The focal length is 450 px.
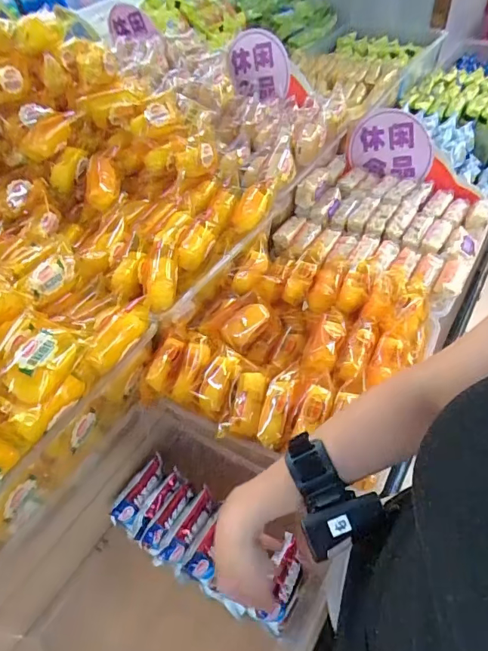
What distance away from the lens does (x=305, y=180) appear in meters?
0.78

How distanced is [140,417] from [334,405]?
0.24 metres

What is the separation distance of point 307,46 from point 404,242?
90.9 centimetres

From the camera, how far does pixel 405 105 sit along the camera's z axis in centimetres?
115.1

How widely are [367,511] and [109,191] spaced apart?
524mm

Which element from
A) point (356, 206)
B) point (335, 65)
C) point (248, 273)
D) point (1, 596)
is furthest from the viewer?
point (335, 65)

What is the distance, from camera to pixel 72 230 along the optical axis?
2.151 ft

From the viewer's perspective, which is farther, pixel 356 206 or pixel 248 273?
pixel 356 206

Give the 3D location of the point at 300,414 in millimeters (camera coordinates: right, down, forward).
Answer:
(62, 99, 492)

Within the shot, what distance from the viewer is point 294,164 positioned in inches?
30.15

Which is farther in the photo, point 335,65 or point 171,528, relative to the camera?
point 335,65

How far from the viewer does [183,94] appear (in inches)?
30.26

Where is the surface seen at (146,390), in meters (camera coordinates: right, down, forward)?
(-0.125, 0.082, 0.568)

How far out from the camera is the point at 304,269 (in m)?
0.65

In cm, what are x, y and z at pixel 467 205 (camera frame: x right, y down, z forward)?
(41.4, -22.1, 82.3)

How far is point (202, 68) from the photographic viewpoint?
0.84m

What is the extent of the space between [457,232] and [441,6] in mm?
1150

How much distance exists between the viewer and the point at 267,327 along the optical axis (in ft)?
2.06

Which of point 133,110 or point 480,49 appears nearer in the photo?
point 133,110

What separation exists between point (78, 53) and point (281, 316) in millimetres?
484

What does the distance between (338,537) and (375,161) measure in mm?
767

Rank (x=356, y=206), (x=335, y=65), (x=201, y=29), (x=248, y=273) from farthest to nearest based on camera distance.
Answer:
(x=335, y=65), (x=201, y=29), (x=356, y=206), (x=248, y=273)

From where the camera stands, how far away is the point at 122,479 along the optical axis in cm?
58.2
